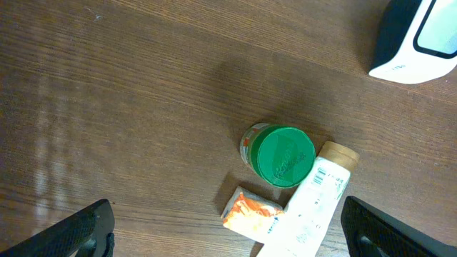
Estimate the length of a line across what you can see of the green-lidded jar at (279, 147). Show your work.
Actual span ≈ 6.1 cm
Endpoints: (261, 176), (293, 127)
Span in the image = sqrt((293 - 261)^2 + (176 - 127)^2) = 59 px
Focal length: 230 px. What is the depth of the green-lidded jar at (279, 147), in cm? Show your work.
Depth = focal length * actual span / span in the image = 230 * 6.1 / 59 = 23.8 cm
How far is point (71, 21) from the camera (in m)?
0.27
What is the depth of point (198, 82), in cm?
30.6
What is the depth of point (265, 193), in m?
0.33
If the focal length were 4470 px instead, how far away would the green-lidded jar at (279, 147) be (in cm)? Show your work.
Depth = focal length * actual span / span in the image = 4470 * 6.1 / 59 = 462.2 cm
